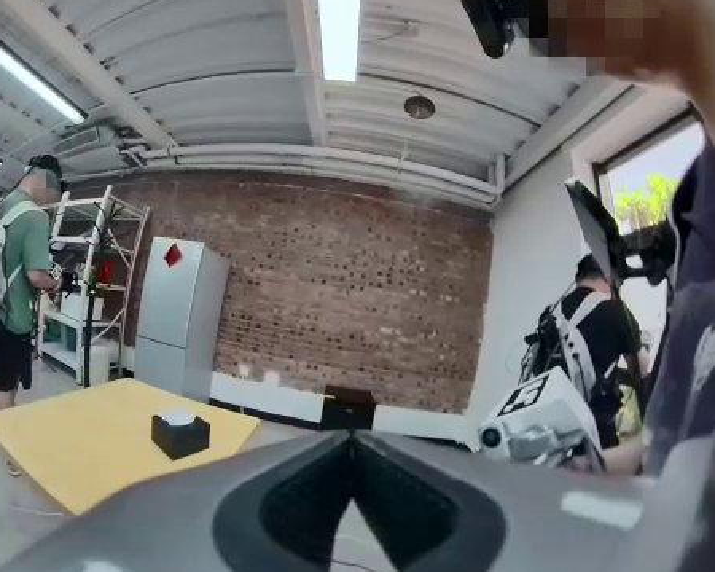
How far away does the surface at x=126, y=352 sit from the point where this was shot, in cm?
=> Somewhere near 203.7 cm.
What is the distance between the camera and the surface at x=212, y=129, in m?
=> The depth is 2.222 m.
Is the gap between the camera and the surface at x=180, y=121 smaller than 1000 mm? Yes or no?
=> No.
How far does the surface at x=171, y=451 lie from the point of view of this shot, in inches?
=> It's about 15.7 in away.
